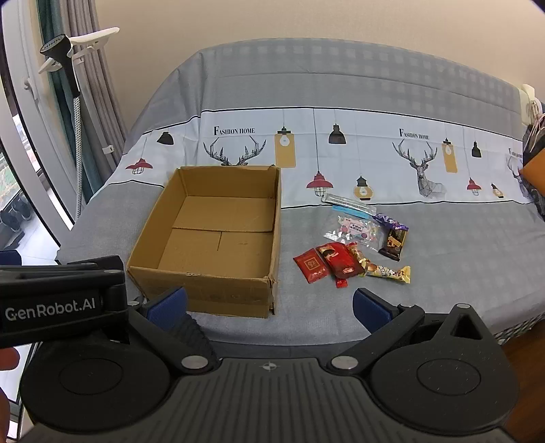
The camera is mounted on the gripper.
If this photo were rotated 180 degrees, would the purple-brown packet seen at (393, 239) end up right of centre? no
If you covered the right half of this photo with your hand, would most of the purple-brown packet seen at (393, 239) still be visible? no
